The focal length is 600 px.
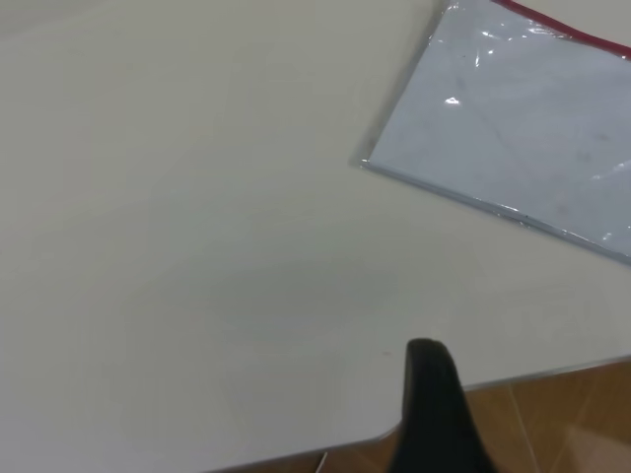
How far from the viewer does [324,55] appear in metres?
0.605

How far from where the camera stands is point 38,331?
0.487m

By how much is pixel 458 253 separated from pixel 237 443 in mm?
236

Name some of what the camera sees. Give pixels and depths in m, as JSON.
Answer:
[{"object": "bag", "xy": [522, 128], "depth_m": 0.560}]

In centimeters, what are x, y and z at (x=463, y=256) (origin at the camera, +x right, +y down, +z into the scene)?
(12.0, 1.1, 51.2)

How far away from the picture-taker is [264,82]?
59.1 cm

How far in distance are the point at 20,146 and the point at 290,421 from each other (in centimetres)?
35.6

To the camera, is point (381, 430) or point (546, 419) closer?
point (381, 430)

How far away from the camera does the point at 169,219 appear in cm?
53.0

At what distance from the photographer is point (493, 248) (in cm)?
51.5

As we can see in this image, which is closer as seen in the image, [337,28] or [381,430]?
[381,430]

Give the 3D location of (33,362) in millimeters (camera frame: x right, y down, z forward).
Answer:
(-226, 93, 476)

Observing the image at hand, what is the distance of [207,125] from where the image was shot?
57.1 cm

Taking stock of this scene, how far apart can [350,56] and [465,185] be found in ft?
0.591

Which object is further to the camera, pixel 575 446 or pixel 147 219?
pixel 575 446

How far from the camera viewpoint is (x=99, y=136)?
567 millimetres

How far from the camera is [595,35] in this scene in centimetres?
60.2

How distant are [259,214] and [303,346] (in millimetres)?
126
